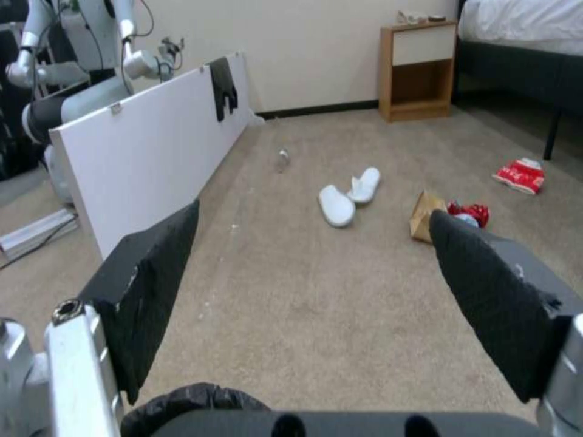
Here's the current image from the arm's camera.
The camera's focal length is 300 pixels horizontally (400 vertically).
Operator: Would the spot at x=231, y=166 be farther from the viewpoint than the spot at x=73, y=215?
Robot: yes
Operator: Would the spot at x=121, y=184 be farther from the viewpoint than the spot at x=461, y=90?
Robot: no
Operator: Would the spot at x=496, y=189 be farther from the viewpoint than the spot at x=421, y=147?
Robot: no
